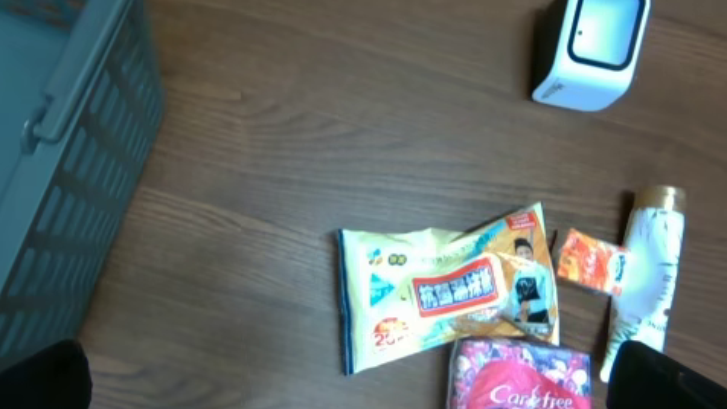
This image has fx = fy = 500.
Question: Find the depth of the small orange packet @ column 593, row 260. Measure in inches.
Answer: 20.2

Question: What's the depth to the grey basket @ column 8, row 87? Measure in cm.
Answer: 46.2

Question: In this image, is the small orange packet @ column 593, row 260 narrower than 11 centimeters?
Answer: Yes.

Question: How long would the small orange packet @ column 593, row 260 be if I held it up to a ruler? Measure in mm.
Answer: 75

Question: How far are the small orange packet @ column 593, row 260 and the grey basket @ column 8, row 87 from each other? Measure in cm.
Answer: 60.3

